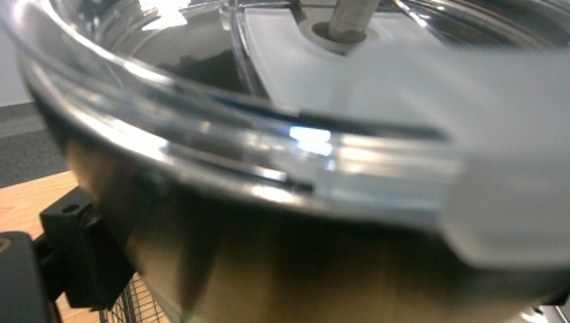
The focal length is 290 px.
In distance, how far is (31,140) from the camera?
1.32m

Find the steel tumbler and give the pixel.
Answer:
[269, 268]

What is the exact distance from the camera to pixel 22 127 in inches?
54.75

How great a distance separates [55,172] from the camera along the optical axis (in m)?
1.20

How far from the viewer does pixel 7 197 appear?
1.137ft

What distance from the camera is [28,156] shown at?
1250 millimetres
